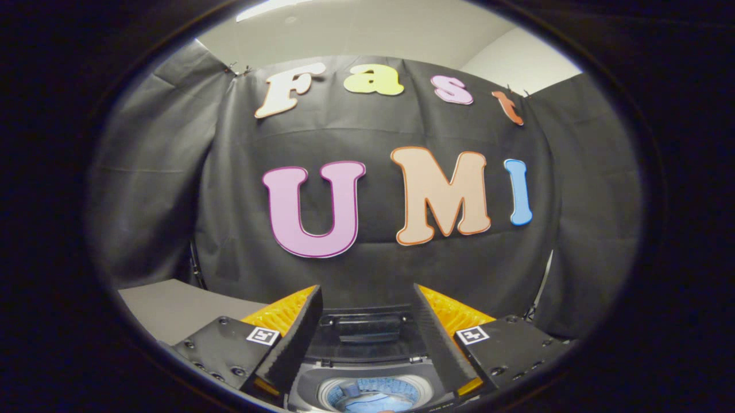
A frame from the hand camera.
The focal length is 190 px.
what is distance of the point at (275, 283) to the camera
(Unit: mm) 499 mm
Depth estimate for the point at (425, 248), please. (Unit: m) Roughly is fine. 0.51 m
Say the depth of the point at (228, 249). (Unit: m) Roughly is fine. 0.47 m
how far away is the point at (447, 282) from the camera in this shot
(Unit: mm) 512 mm
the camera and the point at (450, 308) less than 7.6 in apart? Yes
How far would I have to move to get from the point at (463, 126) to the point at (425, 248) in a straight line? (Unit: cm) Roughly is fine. 50 cm
